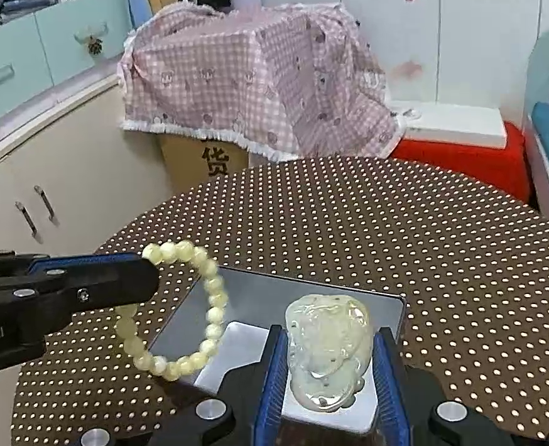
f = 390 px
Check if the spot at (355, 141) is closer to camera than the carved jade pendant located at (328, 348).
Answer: no
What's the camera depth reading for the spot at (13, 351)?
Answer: ~80 millimeters
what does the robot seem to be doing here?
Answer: putting jewelry into or taking it out of a box
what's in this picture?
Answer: a robot gripper holds a pale carved pendant over an open grey box on a polka dot tablecloth, while another arm at the left holds a beaded bracelet.
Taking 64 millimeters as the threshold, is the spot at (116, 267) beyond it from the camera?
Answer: yes
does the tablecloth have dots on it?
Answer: yes, it does
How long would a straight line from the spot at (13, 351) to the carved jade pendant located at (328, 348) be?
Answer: ~93 millimeters
